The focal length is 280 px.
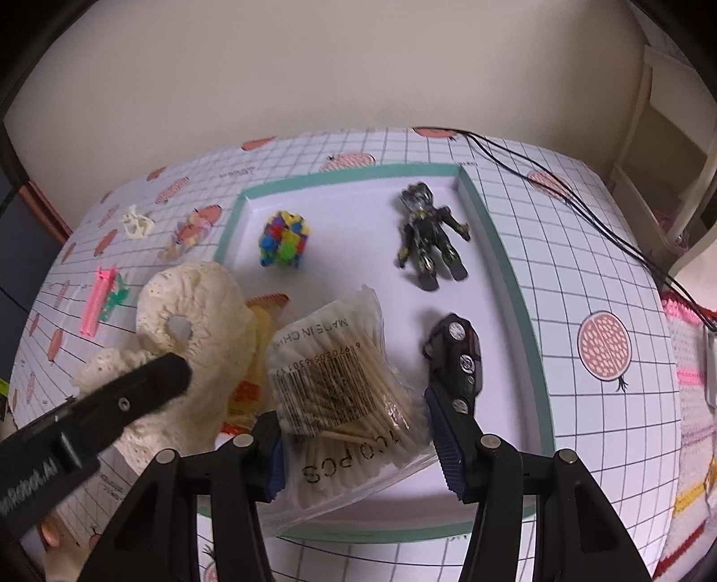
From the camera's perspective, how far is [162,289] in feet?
0.371

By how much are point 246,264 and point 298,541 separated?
0.752 feet

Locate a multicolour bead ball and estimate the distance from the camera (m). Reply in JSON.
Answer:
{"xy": [285, 240], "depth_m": 0.202}

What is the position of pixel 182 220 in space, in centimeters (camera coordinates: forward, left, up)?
(30.3, 24.8, 13.2)

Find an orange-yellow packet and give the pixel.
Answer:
(256,358)

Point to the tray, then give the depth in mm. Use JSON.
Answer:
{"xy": [507, 278], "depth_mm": 176}

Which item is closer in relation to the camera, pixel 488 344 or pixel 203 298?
pixel 203 298

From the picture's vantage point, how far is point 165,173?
0.416m

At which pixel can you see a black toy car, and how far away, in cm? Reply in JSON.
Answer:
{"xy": [462, 358], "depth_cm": 14.2}

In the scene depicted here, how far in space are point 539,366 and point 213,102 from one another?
622mm

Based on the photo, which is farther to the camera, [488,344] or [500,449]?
[488,344]

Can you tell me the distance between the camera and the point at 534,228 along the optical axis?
0.740 feet

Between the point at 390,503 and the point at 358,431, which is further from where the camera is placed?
the point at 390,503

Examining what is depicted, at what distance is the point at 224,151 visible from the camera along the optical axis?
39.3cm

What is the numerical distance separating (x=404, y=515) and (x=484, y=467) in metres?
0.097

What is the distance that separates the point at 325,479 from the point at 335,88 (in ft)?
1.618

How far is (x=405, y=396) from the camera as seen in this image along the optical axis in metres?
0.103

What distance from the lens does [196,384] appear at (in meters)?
0.106

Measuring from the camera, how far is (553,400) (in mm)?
152

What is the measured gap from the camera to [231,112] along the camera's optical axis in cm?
36.7

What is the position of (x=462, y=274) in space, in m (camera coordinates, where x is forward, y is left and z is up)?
(0.184, -0.070, 0.029)
